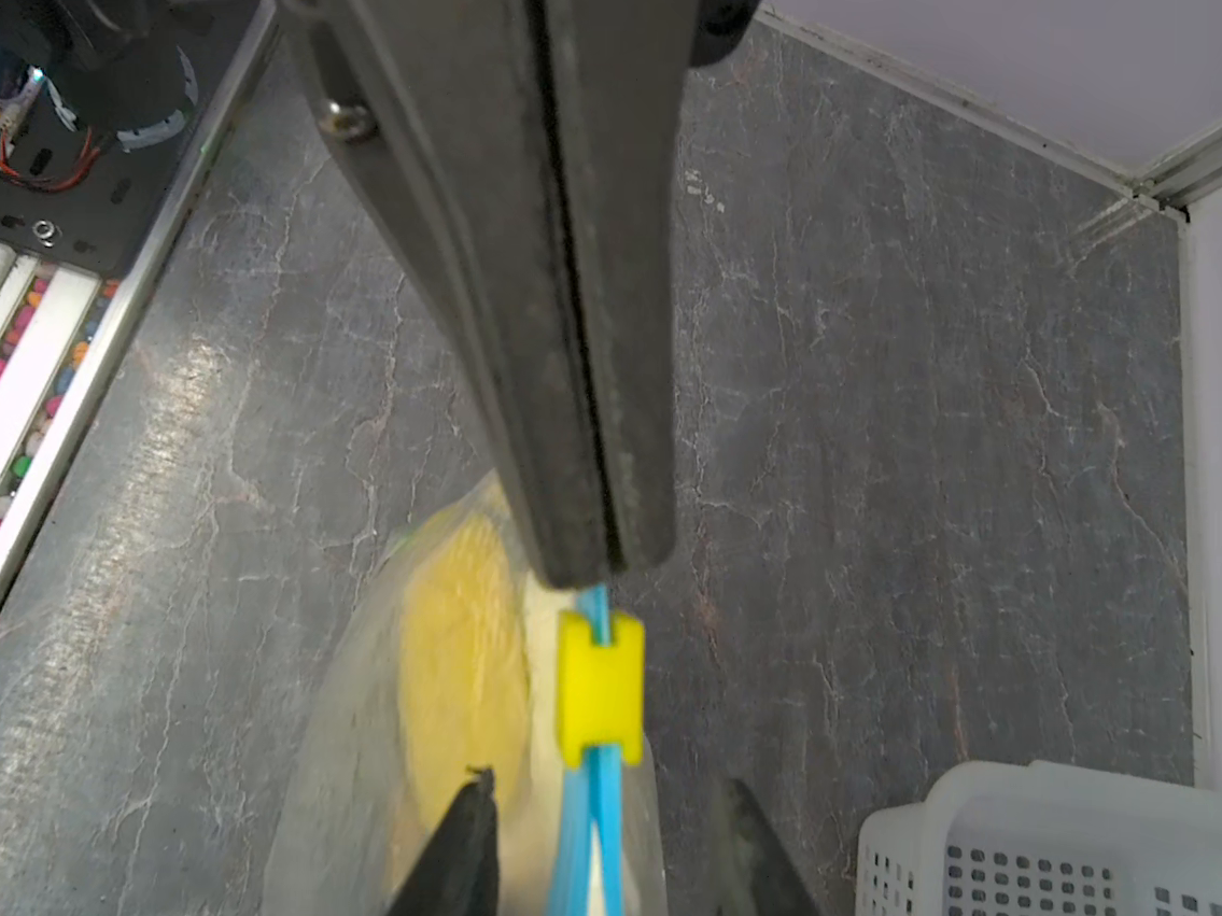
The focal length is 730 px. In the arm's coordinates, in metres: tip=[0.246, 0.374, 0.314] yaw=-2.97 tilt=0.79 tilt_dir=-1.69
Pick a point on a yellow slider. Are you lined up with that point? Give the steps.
Yellow slider: at (598, 688)
Going straight down, the gripper lands at: (592, 823)
Gap right in the picture ≈ -0.005 m
Gap up in the picture ≈ 0.016 m
Picture right, in the arm's axes = (cos(yaw), sin(yaw)) = (cos(-2.97), sin(-2.97)) = (-0.985, -0.171)
Picture up, in the arm's axes = (-sin(yaw), cos(yaw)) = (0.171, -0.985)
Move = gap right * picture right + gap up * picture up = -0.005 * (-0.985, -0.171) + 0.016 * (0.171, -0.985) = (0.008, -0.015) m
Target = tip + move = (0.246, 0.374) + (0.008, -0.015) = (0.254, 0.359) m
Length of the move = sqrt(0.008^2 + (-0.015)^2) = 0.017 m
Lined up (within 0.02 m)? 0.017 < 0.02, so yes
